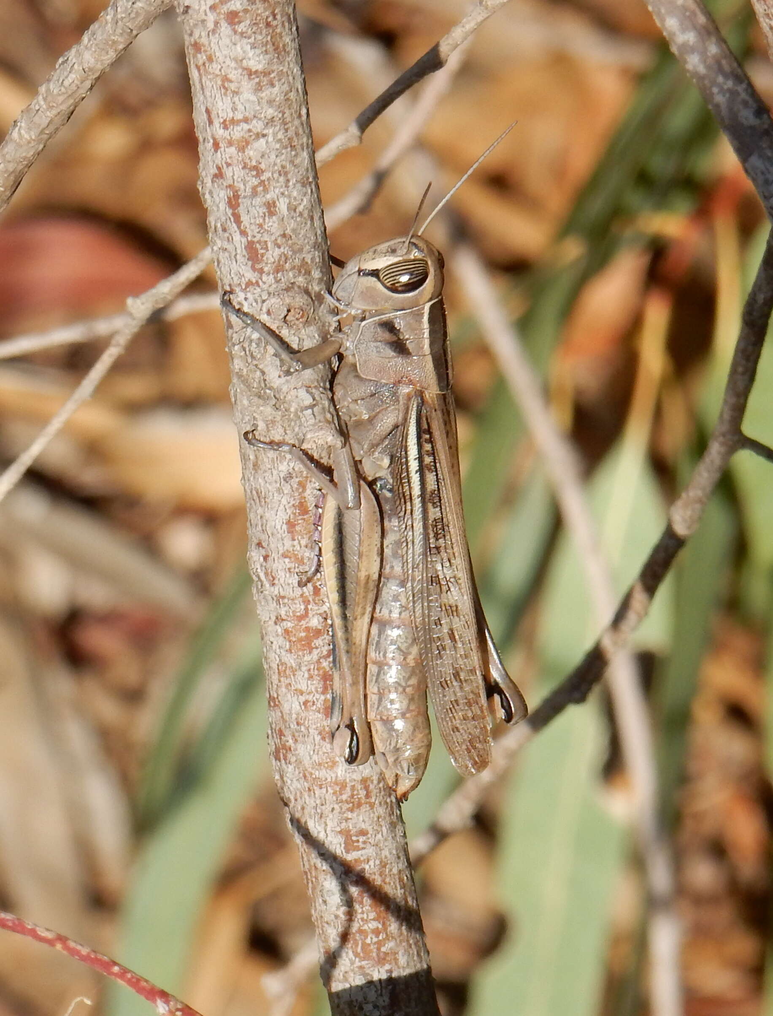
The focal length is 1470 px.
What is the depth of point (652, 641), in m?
0.169
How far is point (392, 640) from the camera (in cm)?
12.3
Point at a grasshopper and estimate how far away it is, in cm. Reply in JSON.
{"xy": [396, 524], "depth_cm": 12.6}
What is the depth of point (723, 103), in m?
0.087
